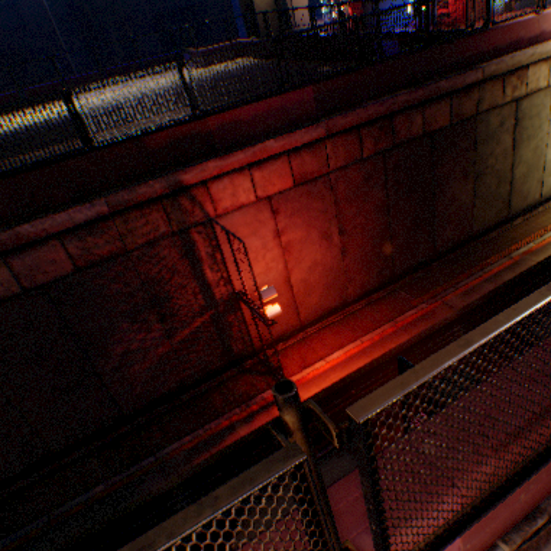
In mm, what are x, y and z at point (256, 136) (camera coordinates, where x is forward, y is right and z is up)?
(12648, -412, 3543)

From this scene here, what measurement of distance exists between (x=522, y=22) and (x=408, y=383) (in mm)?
18164

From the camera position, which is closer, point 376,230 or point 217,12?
point 376,230

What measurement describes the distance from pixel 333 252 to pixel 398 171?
334 cm

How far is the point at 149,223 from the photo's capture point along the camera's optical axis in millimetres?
11949

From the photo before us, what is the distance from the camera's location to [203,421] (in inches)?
517

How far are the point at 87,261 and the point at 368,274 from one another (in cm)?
880

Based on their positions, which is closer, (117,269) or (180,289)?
(117,269)

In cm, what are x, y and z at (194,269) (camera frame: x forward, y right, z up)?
(1297, -213, 9)

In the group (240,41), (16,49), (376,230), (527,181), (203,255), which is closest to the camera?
(203,255)

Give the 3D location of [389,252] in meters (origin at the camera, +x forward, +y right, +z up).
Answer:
(16.08, 4.06, 0.77)

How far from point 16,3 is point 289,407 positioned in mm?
43847

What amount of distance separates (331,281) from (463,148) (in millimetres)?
6544

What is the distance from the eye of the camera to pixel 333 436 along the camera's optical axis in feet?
4.75

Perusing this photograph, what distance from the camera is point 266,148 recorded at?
40.9 ft

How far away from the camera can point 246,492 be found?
1.22 m

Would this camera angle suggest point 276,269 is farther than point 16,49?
No

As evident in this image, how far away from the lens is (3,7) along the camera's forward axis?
36568mm

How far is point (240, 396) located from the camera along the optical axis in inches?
537

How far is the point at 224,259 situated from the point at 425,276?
7822 mm

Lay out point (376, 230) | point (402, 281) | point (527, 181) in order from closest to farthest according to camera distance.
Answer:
point (376, 230) < point (402, 281) < point (527, 181)

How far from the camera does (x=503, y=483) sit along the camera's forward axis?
7.04 feet

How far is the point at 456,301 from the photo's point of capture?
1509 cm
